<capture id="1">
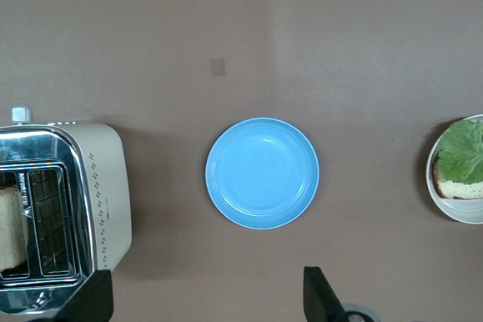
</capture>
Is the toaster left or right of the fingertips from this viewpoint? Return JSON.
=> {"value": "left"}
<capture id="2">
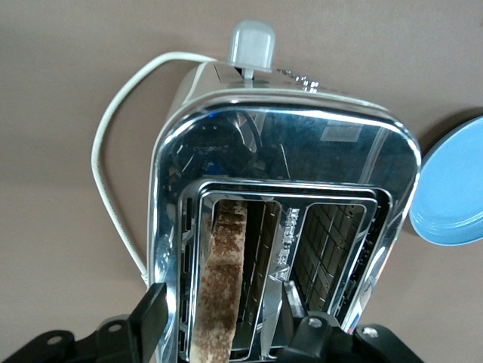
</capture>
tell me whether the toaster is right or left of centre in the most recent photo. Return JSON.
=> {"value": "right"}
